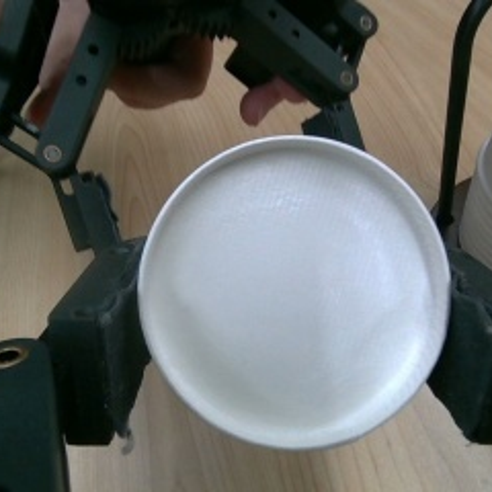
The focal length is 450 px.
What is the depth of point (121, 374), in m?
0.076
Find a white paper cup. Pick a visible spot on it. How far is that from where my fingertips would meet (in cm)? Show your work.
Where the fingertips would meet: pixel (276, 271), depth ≈ 11.2 cm
White paper cup: pixel (294, 271), depth ≈ 8.2 cm
Forward = object depth - fingertip depth = 8.2 - 11.2 = -3.0 cm
Right of the fingertips ≈ 0.1 cm
Down from the fingertips ≈ -0.2 cm
Total distance = √(forward² + right² + down²) = √((-3.0)² + 0.1² + (-0.2)²) = 3.0 cm
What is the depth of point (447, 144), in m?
0.193
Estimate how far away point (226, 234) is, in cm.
8.3
